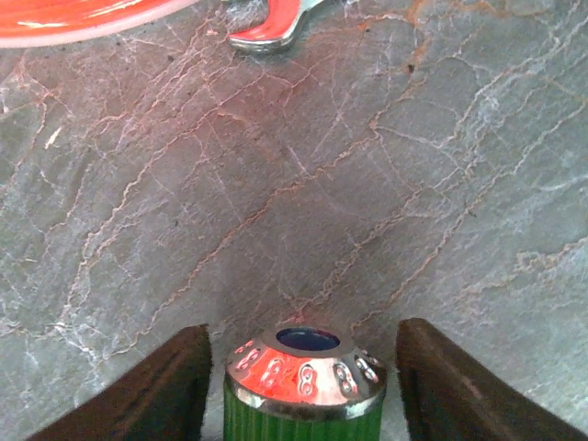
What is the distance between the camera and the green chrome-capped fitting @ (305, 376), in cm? 7.5 cm.
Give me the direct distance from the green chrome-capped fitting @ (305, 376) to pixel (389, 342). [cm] roughly 3.8 cm
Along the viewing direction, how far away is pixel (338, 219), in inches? It's 4.3 in away.
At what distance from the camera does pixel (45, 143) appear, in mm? That's 120 mm.
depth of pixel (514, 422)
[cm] That's 5.0 cm.
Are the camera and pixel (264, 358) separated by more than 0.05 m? Yes
